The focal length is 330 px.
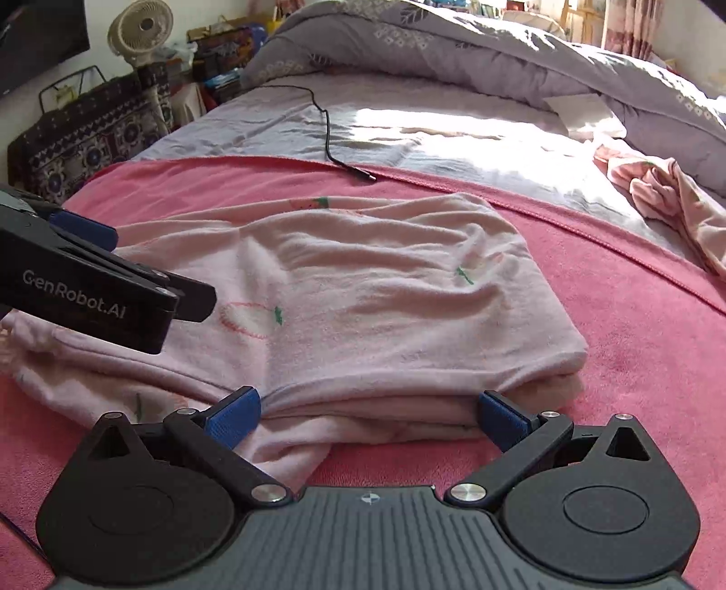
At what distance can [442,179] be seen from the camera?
308 mm

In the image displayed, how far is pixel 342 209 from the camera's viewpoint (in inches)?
10.20

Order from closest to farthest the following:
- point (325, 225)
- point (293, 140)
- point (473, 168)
point (325, 225) < point (473, 168) < point (293, 140)

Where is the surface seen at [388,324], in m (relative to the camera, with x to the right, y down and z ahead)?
(0.010, 0.006, 0.174)

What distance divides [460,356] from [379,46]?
2.665 ft

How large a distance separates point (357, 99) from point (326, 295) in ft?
1.732

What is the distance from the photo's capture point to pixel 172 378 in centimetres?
14.7

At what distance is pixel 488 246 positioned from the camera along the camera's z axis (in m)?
0.218

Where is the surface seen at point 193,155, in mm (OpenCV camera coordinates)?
(-247, -219, 393)

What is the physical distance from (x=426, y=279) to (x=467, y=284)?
0.078 ft

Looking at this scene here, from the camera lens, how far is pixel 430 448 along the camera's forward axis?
145 mm

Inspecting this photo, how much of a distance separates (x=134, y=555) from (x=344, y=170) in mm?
344

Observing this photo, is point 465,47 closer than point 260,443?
No

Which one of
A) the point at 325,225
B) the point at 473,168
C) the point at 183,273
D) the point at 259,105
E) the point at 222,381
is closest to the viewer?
the point at 222,381

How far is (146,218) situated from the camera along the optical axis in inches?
11.01

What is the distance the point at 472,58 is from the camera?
578 mm

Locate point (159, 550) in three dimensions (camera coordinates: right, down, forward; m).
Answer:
(-0.033, 0.037, 0.035)

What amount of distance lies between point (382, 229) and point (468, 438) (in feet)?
0.477

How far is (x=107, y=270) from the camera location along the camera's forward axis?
0.073 metres

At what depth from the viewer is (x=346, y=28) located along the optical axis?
62.3 centimetres

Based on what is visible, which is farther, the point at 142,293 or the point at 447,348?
the point at 447,348

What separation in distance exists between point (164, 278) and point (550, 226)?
0.299 metres
